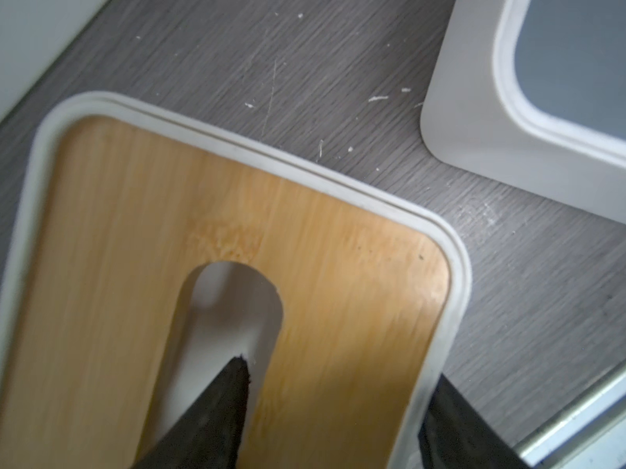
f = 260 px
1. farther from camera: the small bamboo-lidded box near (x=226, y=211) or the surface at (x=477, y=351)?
surface at (x=477, y=351)
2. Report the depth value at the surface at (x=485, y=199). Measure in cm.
12.4
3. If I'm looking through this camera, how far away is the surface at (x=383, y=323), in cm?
6.8
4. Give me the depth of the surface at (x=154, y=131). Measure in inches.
2.7
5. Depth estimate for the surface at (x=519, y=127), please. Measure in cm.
6.5
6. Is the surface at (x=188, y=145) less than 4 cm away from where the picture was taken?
Nope
